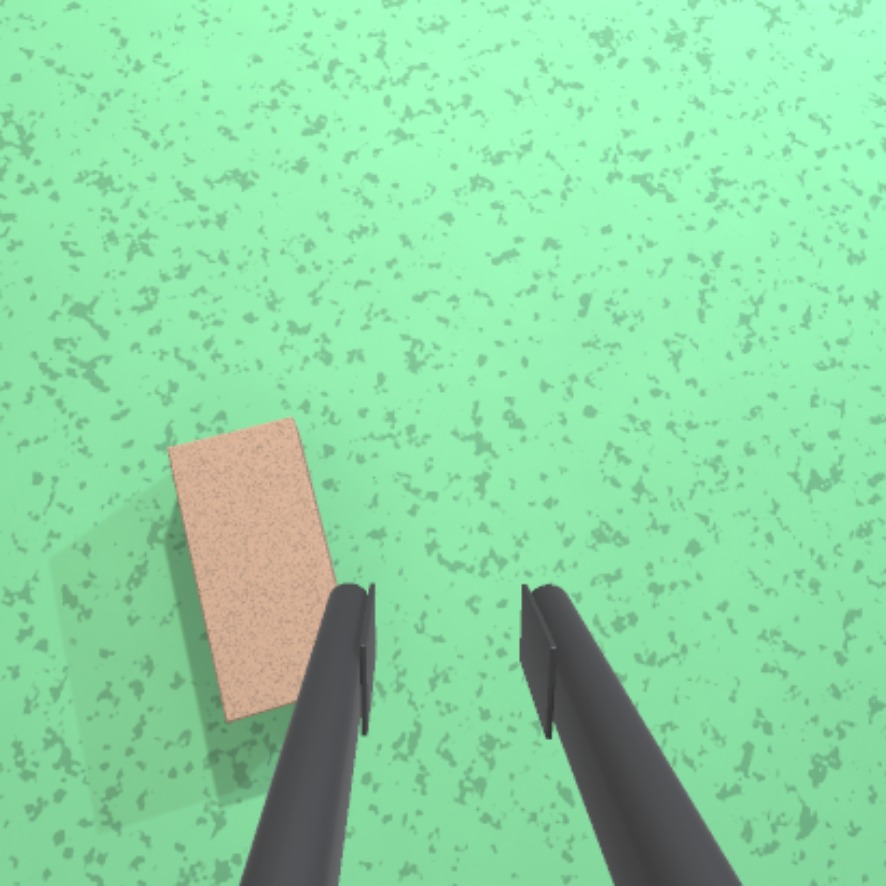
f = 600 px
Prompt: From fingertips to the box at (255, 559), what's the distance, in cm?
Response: 9 cm

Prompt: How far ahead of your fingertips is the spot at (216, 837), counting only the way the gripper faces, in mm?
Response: 45 mm

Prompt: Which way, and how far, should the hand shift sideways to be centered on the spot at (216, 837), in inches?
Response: Left by 3 in

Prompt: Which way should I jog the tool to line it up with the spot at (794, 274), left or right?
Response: Right

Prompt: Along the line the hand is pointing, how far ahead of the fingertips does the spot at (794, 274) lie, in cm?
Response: 15 cm

